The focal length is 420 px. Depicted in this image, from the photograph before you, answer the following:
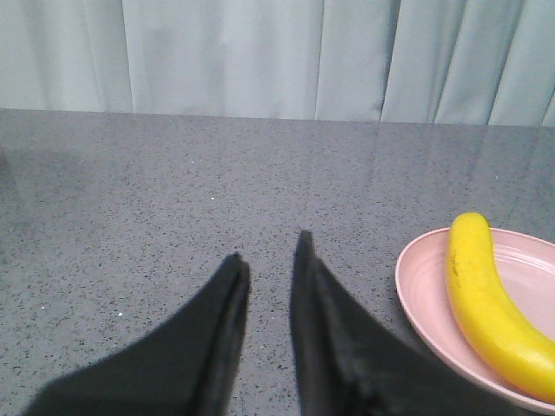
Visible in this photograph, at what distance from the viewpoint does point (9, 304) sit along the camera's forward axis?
0.356 m

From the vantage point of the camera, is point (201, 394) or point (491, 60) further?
point (491, 60)

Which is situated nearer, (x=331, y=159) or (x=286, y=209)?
(x=286, y=209)

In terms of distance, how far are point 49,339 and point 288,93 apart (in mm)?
531

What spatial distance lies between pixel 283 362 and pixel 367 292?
0.344 ft

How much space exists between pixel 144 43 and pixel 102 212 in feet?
1.109

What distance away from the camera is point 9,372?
300 millimetres

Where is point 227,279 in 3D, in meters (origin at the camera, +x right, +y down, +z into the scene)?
(-0.012, 0.021, 0.100)

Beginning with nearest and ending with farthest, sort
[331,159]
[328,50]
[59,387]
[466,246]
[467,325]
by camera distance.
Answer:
[59,387]
[467,325]
[466,246]
[331,159]
[328,50]

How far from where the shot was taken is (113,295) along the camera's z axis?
368mm

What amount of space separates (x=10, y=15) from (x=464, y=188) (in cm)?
73.0

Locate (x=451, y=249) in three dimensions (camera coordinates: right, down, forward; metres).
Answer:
(0.151, 0.053, 0.374)

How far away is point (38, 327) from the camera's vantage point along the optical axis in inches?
13.22

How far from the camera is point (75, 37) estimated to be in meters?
0.693

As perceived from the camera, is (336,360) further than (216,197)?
No

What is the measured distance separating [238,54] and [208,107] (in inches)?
4.23

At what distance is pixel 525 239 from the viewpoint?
41.2 cm

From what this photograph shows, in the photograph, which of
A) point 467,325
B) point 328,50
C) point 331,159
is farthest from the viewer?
point 328,50

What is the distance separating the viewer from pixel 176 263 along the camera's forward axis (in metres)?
0.406

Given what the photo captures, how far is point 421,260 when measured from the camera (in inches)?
15.35

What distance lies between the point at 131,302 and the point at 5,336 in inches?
3.64

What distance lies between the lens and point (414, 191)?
541 millimetres

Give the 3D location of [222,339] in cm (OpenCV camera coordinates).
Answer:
(-1.1, 3.0, 8.5)
